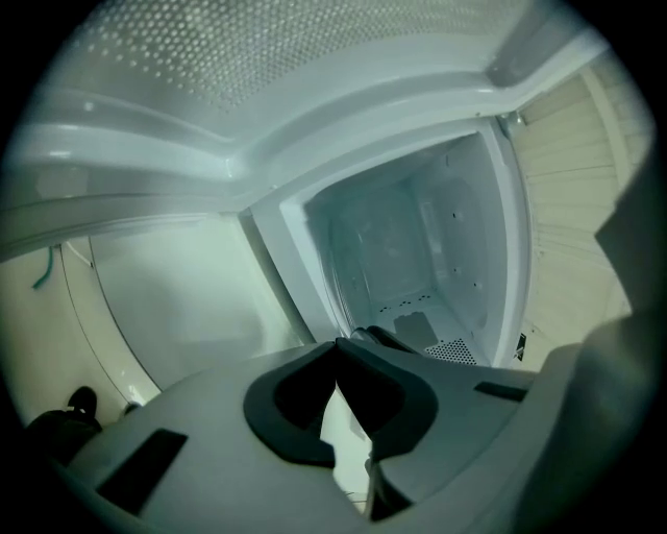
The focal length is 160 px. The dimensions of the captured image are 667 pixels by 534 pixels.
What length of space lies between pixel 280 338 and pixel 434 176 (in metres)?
0.284

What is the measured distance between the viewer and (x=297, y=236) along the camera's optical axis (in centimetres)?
13.7

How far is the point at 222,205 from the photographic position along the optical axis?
0.088 meters

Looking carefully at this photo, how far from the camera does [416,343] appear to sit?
0.827 ft

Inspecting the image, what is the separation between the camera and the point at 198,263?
8.9 cm

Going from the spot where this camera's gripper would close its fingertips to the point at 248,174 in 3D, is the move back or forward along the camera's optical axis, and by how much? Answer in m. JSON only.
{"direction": "back", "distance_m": 0.039}

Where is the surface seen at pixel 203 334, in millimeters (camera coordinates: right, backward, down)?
(-83, -78, 44)

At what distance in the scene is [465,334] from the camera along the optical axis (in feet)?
0.698

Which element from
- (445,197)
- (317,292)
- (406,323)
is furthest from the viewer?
(406,323)

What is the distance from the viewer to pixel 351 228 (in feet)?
1.162

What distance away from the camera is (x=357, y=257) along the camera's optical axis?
1.219 ft

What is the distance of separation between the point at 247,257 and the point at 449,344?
0.319m

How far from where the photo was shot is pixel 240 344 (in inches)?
3.97

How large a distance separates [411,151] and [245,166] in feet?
0.389

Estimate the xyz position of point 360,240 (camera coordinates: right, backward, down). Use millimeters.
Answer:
(58, -363, -58)

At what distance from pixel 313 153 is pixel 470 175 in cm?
15.2

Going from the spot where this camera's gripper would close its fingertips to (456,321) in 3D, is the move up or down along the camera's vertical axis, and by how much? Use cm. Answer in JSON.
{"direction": "down", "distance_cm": 5.4}

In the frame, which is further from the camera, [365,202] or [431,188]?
[365,202]

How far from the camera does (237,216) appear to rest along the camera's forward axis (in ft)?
0.440

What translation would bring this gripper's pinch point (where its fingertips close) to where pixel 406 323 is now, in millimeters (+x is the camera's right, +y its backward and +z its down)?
(146, -201, 73)

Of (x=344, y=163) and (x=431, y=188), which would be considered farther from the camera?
(x=431, y=188)

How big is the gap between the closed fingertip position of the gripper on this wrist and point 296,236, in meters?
0.093

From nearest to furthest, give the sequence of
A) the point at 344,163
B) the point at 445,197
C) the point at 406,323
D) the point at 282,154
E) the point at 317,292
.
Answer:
the point at 282,154, the point at 344,163, the point at 317,292, the point at 445,197, the point at 406,323

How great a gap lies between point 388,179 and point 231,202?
0.277m

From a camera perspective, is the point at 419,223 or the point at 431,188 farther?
the point at 419,223

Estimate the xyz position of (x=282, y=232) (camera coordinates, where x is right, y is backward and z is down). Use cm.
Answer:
(-4.4, -12.7, -2.8)

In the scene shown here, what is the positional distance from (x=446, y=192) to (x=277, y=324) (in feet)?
0.888
